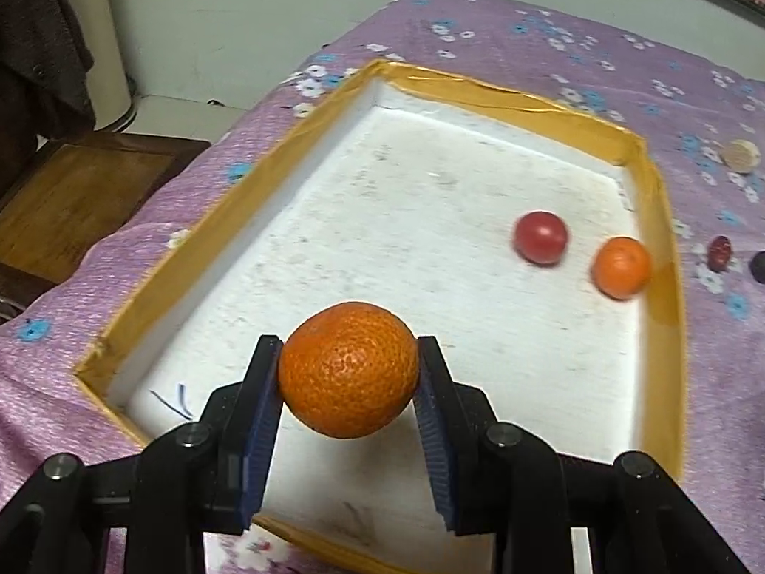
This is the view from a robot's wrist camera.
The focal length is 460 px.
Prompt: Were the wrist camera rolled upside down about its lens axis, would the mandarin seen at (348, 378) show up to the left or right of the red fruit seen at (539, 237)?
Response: right

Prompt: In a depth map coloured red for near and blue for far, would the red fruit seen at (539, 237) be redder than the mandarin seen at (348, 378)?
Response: no

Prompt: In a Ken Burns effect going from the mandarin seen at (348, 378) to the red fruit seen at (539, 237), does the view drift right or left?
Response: right

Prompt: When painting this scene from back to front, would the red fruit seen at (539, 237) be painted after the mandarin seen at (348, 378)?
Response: no

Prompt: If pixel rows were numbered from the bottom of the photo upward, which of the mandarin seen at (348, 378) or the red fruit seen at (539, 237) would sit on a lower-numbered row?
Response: the mandarin

